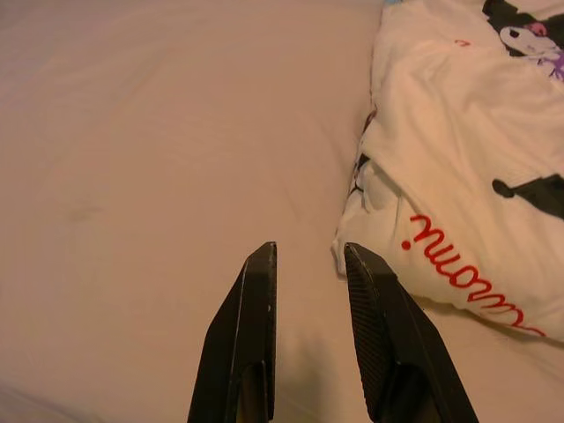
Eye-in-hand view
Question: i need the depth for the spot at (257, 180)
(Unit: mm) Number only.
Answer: 386

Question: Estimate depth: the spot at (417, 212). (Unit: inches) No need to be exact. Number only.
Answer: 11

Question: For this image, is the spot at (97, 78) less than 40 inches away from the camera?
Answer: yes

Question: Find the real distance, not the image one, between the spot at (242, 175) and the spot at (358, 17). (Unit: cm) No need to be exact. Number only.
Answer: 53

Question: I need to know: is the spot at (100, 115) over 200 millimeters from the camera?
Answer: yes

